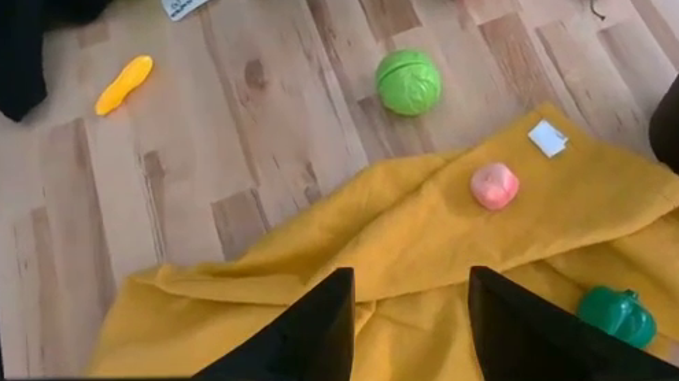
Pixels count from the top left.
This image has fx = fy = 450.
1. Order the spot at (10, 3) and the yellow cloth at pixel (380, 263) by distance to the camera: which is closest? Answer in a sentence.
Pretty sure it's the yellow cloth at pixel (380, 263).
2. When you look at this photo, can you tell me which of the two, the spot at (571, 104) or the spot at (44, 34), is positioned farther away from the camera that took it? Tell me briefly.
The spot at (44, 34).
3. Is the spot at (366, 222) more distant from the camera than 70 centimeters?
No
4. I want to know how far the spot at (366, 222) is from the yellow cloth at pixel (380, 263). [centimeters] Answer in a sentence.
I'd say 3.4 centimeters.
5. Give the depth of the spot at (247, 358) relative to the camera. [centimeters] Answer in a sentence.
The spot at (247, 358) sits about 6.4 centimeters away.
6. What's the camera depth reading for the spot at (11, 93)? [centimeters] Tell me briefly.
Close to 40.7 centimeters.
